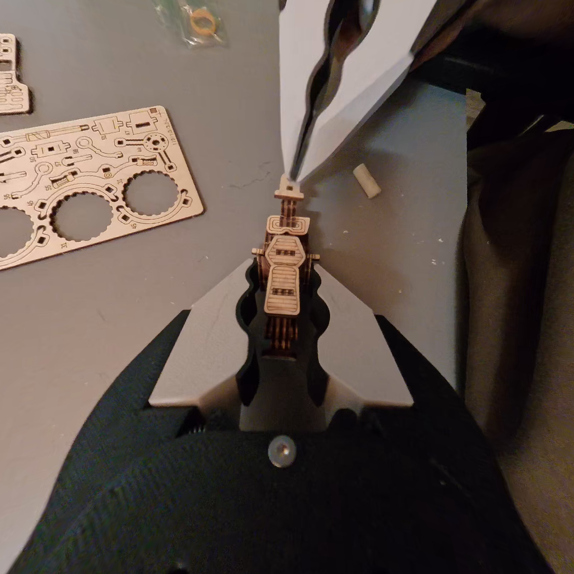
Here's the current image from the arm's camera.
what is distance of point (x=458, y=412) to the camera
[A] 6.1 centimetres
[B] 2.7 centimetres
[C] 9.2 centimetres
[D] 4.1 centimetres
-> [A] 6.1 centimetres
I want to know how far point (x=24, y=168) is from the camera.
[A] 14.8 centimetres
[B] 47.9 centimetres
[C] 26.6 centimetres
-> [A] 14.8 centimetres
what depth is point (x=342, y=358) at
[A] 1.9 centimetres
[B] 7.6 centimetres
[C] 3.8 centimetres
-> [B] 7.6 centimetres
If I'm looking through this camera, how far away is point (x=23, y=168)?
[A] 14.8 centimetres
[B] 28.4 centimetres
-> [A] 14.8 centimetres
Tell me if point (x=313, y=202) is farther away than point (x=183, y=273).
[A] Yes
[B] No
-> [A] Yes
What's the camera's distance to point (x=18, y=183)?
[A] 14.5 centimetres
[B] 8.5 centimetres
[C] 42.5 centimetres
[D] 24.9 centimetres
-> [A] 14.5 centimetres
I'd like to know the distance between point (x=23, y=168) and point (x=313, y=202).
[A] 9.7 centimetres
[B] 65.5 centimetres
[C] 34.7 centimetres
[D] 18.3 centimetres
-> [D] 18.3 centimetres
